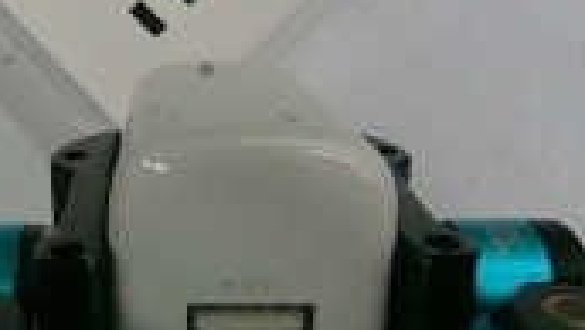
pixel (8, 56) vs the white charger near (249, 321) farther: Pixel (8, 56)
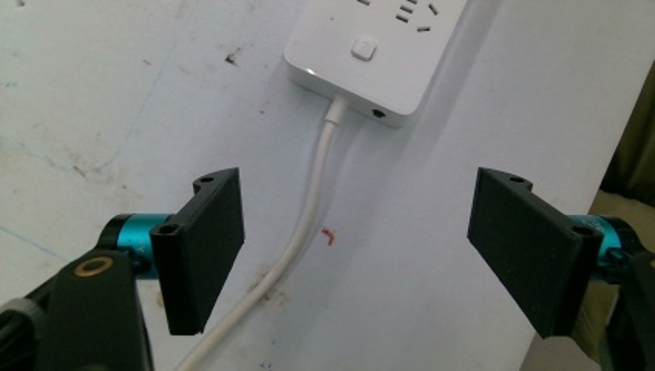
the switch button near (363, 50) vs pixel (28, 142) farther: Pixel (28, 142)
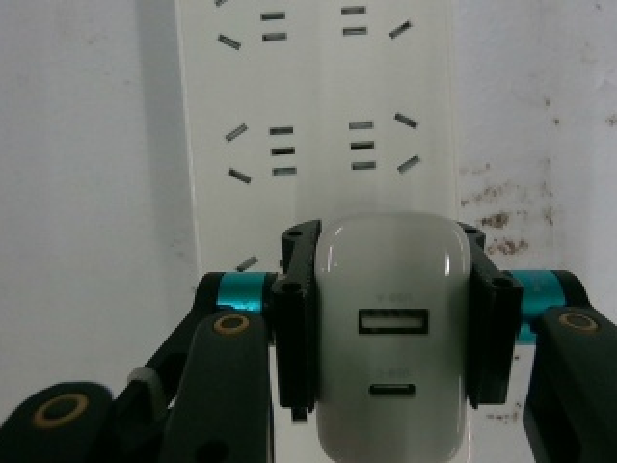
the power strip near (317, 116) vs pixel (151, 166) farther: Pixel (151, 166)
